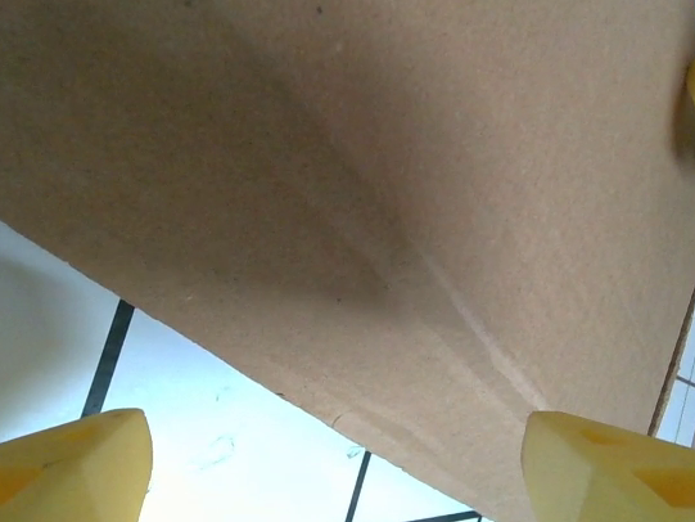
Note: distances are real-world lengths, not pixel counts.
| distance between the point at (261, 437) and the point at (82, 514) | 7.3 cm |
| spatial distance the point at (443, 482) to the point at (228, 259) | 13.0 cm |
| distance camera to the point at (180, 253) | 10.7 cm |
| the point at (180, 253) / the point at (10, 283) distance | 3.2 cm |
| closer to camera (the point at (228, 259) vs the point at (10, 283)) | The point at (10, 283) |
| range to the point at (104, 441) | 7.7 cm |
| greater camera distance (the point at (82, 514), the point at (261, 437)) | The point at (261, 437) |
